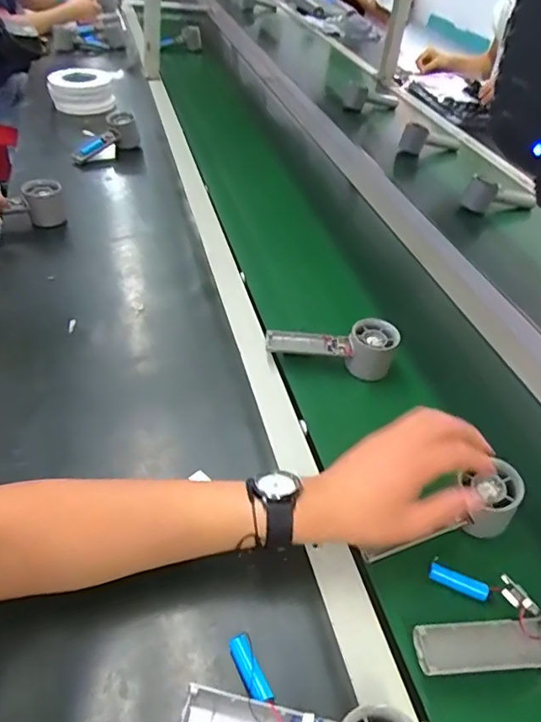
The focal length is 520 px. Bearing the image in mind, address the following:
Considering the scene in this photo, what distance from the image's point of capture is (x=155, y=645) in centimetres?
40.4

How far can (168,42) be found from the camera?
159.9 cm

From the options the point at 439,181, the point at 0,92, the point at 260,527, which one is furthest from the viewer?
the point at 0,92

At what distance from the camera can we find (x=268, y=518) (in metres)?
0.408

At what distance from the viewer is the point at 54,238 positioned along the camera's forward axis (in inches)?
31.63

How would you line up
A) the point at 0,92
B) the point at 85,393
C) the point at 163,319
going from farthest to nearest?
1. the point at 0,92
2. the point at 163,319
3. the point at 85,393

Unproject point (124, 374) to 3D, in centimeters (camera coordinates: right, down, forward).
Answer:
(-17.6, 1.7, 63.1)

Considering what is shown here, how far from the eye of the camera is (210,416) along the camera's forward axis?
0.638 m

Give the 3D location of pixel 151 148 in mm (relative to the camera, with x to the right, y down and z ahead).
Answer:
(-236, -422, 1034)

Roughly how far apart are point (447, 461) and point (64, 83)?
113.4 cm

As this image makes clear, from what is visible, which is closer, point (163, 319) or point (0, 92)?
point (163, 319)

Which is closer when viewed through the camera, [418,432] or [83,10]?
[418,432]

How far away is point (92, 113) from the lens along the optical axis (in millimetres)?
1156

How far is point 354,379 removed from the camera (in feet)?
2.120

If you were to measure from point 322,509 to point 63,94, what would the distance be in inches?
43.22

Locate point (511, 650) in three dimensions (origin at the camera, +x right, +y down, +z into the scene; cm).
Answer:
(18.4, 22.1, 39.9)

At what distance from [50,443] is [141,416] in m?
0.106

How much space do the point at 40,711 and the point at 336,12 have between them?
7.834 feet

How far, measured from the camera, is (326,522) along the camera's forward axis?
0.412 metres

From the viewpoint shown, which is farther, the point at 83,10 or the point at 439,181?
the point at 83,10

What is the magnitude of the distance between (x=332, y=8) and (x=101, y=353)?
2038mm

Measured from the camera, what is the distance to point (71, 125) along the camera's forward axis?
1.186 metres

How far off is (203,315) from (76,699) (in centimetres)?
44.4
